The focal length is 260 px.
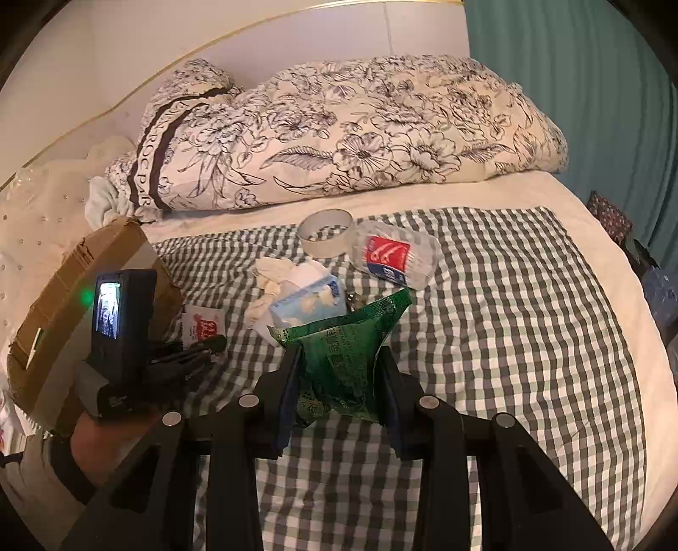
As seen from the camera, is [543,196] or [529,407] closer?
[529,407]

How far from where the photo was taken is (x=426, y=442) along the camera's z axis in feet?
0.20

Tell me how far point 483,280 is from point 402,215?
0.16 m

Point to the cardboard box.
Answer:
(64, 288)

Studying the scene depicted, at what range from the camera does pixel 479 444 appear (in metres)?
0.06

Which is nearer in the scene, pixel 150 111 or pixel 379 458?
pixel 379 458

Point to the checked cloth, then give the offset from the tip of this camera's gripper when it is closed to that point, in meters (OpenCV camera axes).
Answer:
[509,339], offset (0.168, 0.018, 0.086)

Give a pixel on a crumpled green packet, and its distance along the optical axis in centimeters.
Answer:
[345, 339], 11.4 centimeters

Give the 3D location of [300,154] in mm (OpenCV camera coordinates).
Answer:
(-69, -234, 426)

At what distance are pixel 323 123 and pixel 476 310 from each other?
0.41 m

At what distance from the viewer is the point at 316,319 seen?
24.4cm

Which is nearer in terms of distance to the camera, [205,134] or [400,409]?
[400,409]

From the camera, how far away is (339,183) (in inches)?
17.54

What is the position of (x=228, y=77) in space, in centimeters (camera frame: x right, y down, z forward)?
(-43.3, -81.0, 71.5)

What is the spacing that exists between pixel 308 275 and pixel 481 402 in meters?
0.21

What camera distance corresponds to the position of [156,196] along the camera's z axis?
0.47 metres

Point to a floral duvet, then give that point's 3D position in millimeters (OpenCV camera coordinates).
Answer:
(339, 136), at (2, -269, 421)

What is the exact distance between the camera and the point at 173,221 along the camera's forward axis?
598 millimetres

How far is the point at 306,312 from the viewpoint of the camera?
0.24 m

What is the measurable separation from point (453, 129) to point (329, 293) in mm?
407

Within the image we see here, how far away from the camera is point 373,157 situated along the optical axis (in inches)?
16.46
